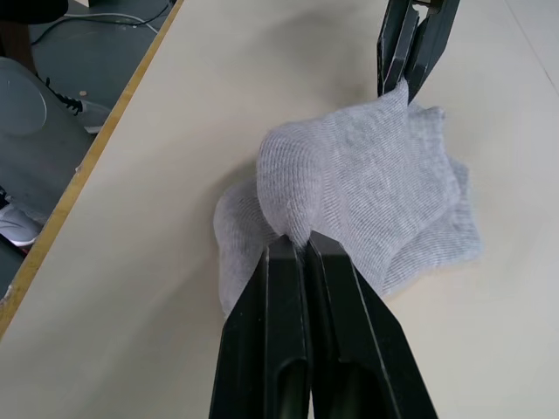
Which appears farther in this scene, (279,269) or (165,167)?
(165,167)

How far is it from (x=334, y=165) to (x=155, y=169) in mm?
92

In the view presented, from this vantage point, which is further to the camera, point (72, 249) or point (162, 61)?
point (162, 61)

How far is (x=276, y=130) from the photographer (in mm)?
107

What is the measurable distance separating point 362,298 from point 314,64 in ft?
0.645

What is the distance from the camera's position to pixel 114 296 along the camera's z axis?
5.33 inches

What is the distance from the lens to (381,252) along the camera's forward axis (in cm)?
13.7

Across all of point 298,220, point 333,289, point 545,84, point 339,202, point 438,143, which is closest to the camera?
point 333,289

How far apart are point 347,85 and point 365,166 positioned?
0.333 ft

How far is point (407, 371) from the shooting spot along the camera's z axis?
5.7 centimetres

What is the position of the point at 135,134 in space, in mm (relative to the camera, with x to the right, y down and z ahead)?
(-77, -38, 181)

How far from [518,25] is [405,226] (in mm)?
372

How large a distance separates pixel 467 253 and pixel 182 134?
156 mm

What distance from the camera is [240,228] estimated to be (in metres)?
0.118

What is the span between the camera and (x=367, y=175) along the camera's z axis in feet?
0.464

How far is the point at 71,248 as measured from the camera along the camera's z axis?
142 mm

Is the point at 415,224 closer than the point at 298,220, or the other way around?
the point at 298,220

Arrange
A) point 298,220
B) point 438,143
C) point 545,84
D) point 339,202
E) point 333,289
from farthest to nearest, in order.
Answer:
point 545,84 > point 438,143 > point 339,202 > point 298,220 > point 333,289

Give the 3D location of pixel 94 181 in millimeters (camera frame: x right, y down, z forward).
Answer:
(-88, -12, 161)

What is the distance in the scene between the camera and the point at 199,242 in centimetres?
15.5

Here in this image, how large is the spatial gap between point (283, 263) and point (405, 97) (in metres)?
0.134

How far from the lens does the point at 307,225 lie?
92 millimetres

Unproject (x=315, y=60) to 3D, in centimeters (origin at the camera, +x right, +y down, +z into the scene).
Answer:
(2.5, -9.9, 22.9)
